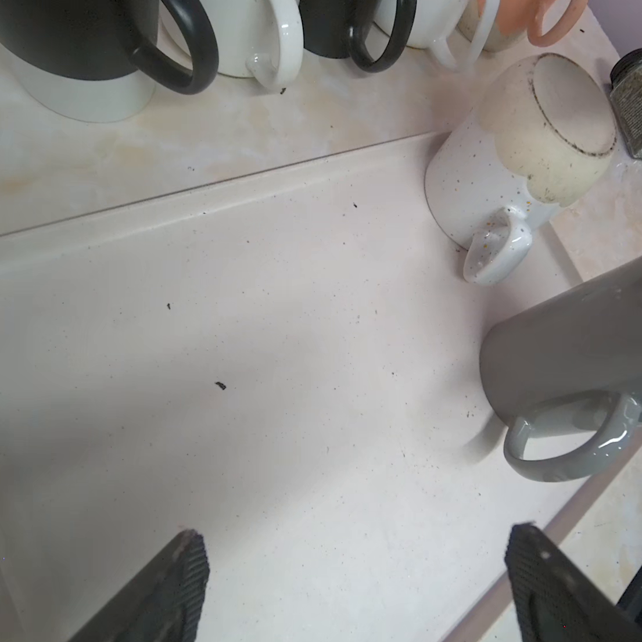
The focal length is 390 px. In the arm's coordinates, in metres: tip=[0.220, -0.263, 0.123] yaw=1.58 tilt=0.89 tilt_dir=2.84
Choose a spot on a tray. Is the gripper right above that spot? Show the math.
Tray: at (203, 359)
Going straight down, the gripper lands at: (270, 524)
Error right in the picture ≈ -0.040 m
Error up in the picture ≈ 0.074 m
Picture right, in the arm's axes = (cos(yaw), sin(yaw)) = (cos(1.58), sin(1.58)) = (-0.009, 1.000)
Picture up, in the arm's axes = (-sin(yaw), cos(yaw)) = (-1.000, -0.009)
Move = error right · picture right + error up · picture up = -0.040 · (-0.009, 1.000) + 0.074 · (-1.000, -0.009) = (-0.074, -0.041) m
New position = tip + move = (0.220, -0.263) + (-0.074, -0.041) = (0.146, -0.304) m
Distance to move = √((-0.074)² + (-0.041)²) = 0.085 m
Lined up (within 0.02 m)? 0.085 ≥ 0.02, so no
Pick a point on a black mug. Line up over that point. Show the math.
Black mug: at (323, 25)
Going straight down, the gripper lands at: (270, 524)
Error right in the picture ≈ 0.010 m
Error up in the picture ≈ 0.302 m
Picture right, in the arm's axes = (cos(yaw), sin(yaw)) = (cos(1.58), sin(1.58)) = (-0.009, 1.000)
Picture up, in the arm's axes = (-sin(yaw), cos(yaw)) = (-1.000, -0.009)
Move = error right · picture right + error up · picture up = 0.010 · (-0.009, 1.000) + 0.302 · (-1.000, -0.009) = (-0.302, 0.007) m
New position = tip + move = (0.220, -0.263) + (-0.302, 0.007) = (-0.082, -0.256) m
Distance to move = √((-0.302)² + 0.007²) = 0.302 m
Already lined up (within 0.02 m)? 0.302 ≥ 0.02, so no
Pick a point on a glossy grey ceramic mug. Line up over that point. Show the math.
Glossy grey ceramic mug: at (637, 350)
Going straight down, the gripper lands at: (270, 524)
Error right in the picture ≈ 0.142 m
Error up in the picture ≈ 0.069 m
Picture right, in the arm's axes = (cos(yaw), sin(yaw)) = (cos(1.58), sin(1.58)) = (-0.009, 1.000)
Picture up, in the arm's axes = (-sin(yaw), cos(yaw)) = (-1.000, -0.009)
Move = error right · picture right + error up · picture up = 0.142 · (-0.009, 1.000) + 0.069 · (-1.000, -0.009) = (-0.070, 0.141) m
New position = tip + move = (0.220, -0.263) + (-0.070, 0.141) = (0.150, -0.122) m
Distance to move = √((-0.070)² + 0.141²) = 0.157 m
Already lined up (within 0.02 m)? 0.157 ≥ 0.02, so no
